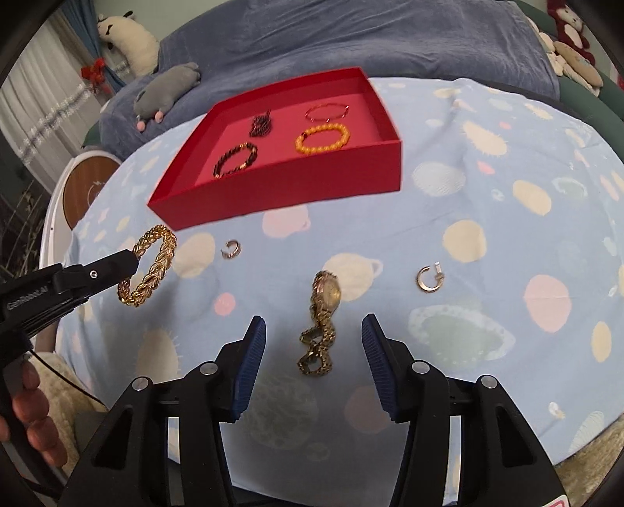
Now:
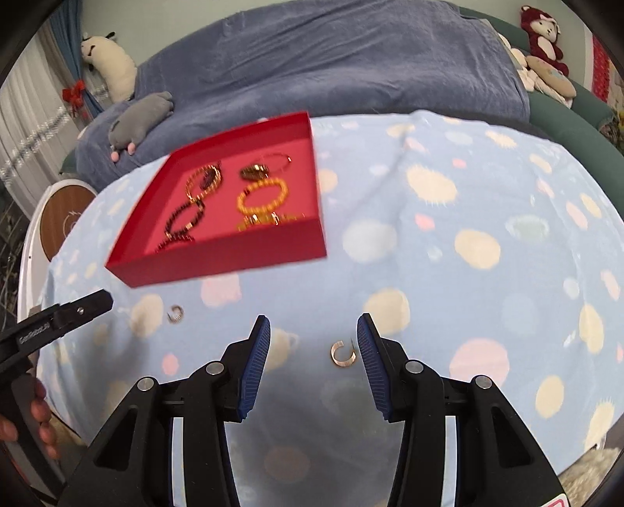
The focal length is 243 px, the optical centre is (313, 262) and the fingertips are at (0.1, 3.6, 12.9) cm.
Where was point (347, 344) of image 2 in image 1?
[433, 267]
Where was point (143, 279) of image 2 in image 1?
[190, 219]
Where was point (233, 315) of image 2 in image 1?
[303, 244]
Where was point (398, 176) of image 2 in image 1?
[454, 128]
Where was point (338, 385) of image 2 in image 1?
[426, 313]
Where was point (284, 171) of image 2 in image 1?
[342, 117]
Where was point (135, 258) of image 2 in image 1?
[186, 190]
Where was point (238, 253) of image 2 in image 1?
[304, 183]
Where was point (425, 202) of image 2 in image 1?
[482, 152]
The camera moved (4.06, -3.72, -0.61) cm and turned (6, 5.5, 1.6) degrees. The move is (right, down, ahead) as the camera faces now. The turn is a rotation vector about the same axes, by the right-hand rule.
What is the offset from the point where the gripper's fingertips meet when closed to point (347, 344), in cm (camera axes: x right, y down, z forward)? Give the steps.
Same point in image 1: (433, 267)
Lens distortion: too large to triangulate
Depth ~ 15.8 cm
Right of the camera ~ 2.3 cm
Down from the camera ~ 5.6 cm
From the fingertips = (right, down, depth) - fingertips = (2.3, 5.6, 15.8) - (0.1, 3.6, 12.9) = (2.2, 2.0, 2.9) cm
Would the fingertips close on that exact spot? no
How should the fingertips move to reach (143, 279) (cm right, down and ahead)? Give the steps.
Same point in image 1: (190, 219)
Lens distortion: too large to triangulate
Depth ~ 21.7 cm
Right of the camera ~ -18.5 cm
Down from the camera ~ 1.9 cm
From the fingertips = (right, down, depth) - fingertips = (-18.5, 1.9, 21.7) - (0.1, 3.6, 12.9) = (-18.6, -1.7, 8.8) cm
Would the fingertips close on that exact spot? no
